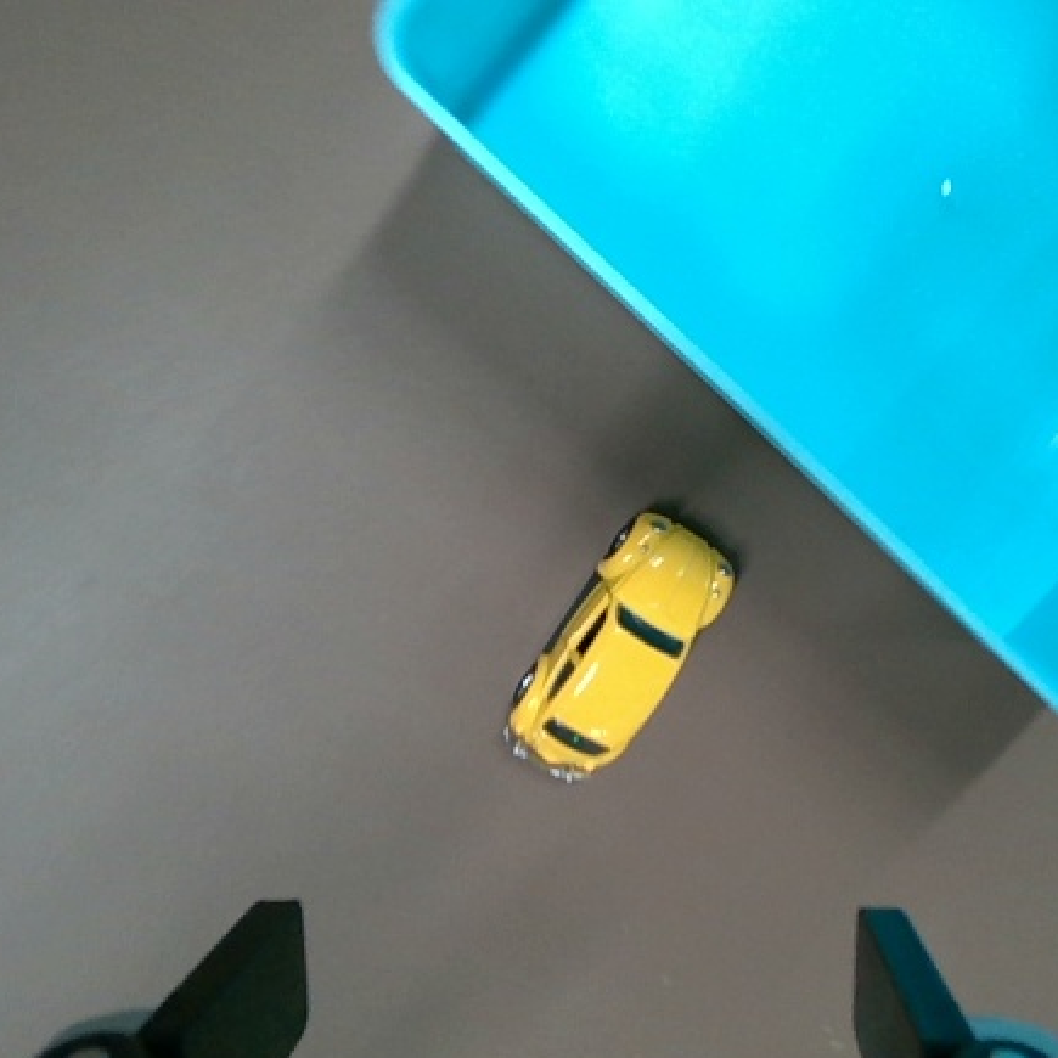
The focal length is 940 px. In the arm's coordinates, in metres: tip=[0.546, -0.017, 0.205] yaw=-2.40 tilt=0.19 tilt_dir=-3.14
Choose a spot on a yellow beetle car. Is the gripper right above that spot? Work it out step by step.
Yellow beetle car: at (614, 655)
Going straight down, the gripper lands at: (541, 613)
Offset right in the picture ≈ 0.025 m
Offset up in the picture ≈ -0.008 m
Picture right, in the arm's axes = (cos(yaw), sin(yaw)) = (cos(-2.40), sin(-2.40)) = (-0.737, -0.675)
Picture up, in the arm's axes = (-sin(yaw), cos(yaw)) = (0.675, -0.737)
Move = offset right × picture right + offset up × picture up = 0.025 × (-0.737, -0.675) + (-0.008) × (0.675, -0.737) = (-0.024, -0.011) m
Target = tip + move = (0.546, -0.017) + (-0.024, -0.011) = (0.522, -0.028) m
Length of the move = √((-0.024)² + (-0.011)²) = 0.026 m
Lined up (within 0.02 m)? 0.026 ≥ 0.02, so no
